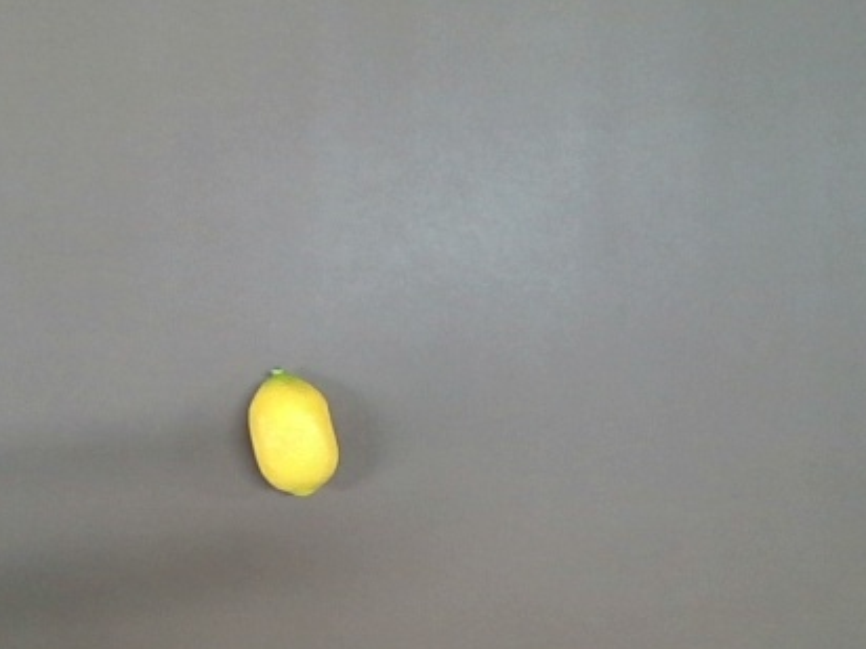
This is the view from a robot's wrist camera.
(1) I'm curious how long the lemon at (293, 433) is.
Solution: 8.9 centimeters
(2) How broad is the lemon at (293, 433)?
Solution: 5.5 centimeters
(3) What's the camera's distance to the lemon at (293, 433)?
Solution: 55.1 centimeters
